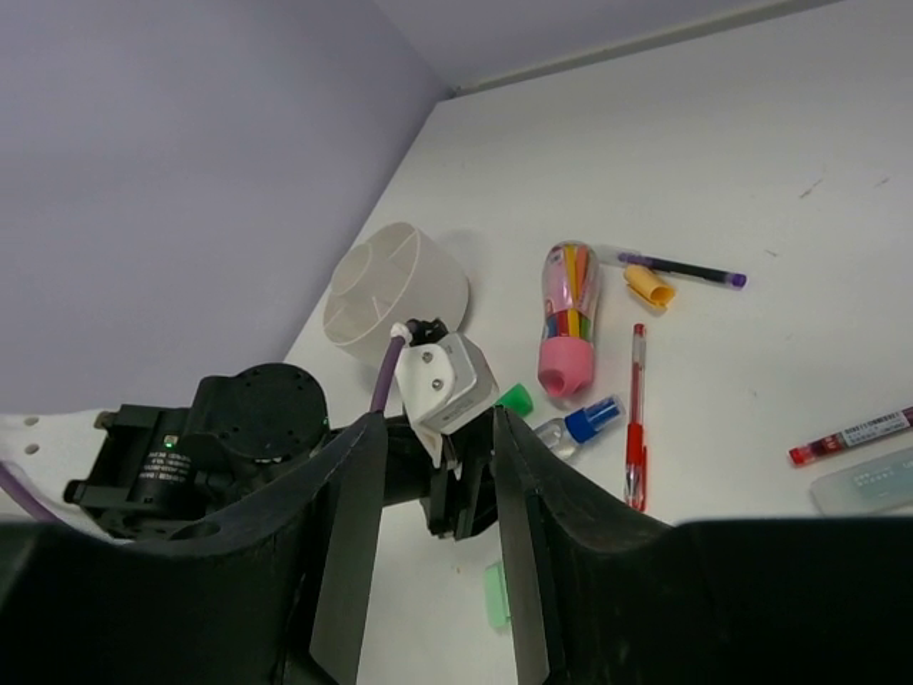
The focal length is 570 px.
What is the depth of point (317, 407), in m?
0.292
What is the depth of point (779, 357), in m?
0.354
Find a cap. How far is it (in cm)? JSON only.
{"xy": [585, 424], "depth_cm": 40.4}
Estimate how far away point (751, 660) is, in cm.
2.9
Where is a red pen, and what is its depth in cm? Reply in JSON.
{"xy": [635, 457], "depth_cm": 38.4}
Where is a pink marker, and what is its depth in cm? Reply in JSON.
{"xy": [572, 264], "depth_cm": 46.2}
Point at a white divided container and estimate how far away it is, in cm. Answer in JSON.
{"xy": [397, 277], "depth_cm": 55.9}
